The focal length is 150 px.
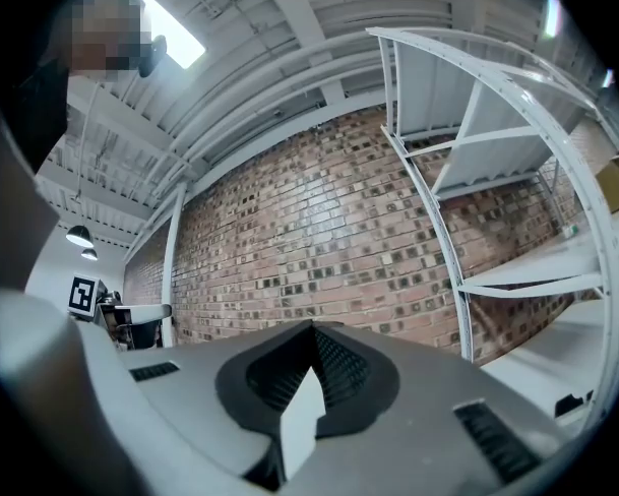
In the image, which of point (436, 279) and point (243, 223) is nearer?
point (436, 279)

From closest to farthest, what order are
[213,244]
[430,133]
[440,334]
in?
[440,334] < [430,133] < [213,244]

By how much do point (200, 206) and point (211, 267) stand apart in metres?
0.80

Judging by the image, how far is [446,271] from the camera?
0.55 m

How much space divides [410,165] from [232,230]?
1263 mm

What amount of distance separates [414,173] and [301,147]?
82.5 cm

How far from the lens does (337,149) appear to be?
0.91 meters

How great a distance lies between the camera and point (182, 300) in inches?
49.61

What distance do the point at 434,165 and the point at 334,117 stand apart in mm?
850

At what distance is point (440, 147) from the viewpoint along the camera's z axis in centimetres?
35.5

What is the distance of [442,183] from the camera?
1.642 feet

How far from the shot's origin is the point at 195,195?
1.60 m

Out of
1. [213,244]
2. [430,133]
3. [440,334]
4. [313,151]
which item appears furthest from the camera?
[213,244]

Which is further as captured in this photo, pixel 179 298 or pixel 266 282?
pixel 179 298

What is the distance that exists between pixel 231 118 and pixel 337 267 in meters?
1.52

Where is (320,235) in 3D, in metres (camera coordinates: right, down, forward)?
(0.061, -0.069, 0.828)

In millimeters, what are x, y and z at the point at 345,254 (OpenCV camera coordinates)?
(177, 33, 753)

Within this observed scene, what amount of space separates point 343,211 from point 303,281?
43.0cm

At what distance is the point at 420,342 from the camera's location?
527 mm

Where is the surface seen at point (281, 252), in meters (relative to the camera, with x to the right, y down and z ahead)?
(-0.169, 0.027, 0.904)

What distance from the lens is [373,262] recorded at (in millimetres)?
690

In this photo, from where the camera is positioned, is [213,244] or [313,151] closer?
[313,151]

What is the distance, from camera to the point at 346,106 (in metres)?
0.99
